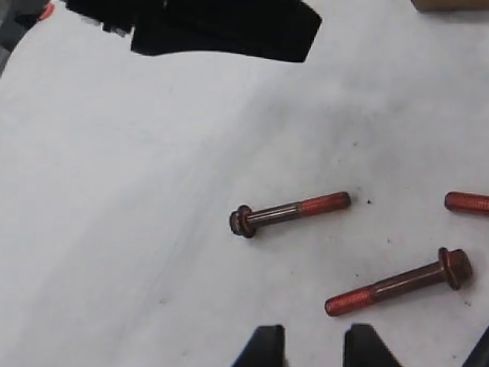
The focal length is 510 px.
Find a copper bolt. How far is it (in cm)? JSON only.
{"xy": [246, 220], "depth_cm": 30.0}
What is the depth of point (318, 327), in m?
0.260
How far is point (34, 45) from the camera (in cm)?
58.1
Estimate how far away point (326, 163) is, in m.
0.303
